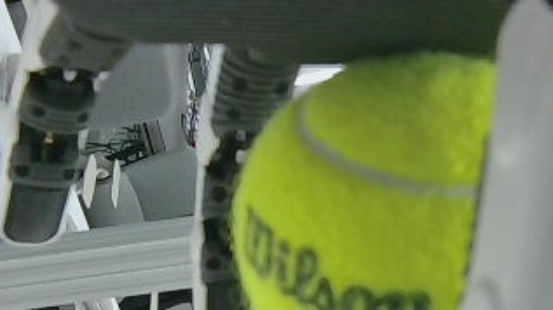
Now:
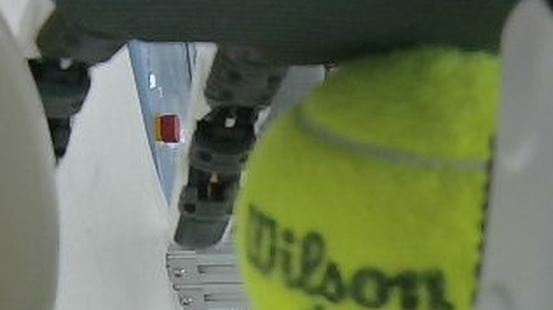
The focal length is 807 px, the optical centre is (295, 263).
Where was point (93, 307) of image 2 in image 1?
out of view
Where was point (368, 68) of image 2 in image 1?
moved
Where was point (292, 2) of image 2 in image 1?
on the gripper
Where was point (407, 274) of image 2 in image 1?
moved
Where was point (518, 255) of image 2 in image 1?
moved
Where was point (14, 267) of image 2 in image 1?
out of view
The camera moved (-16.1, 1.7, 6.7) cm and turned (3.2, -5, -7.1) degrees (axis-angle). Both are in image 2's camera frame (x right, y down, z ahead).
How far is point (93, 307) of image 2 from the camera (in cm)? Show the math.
In image 1: out of view, so can't triangulate
Depth ≈ 48.6 cm
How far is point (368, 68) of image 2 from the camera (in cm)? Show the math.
In image 1: it moved, so can't triangulate
Depth ≈ 11.8 cm
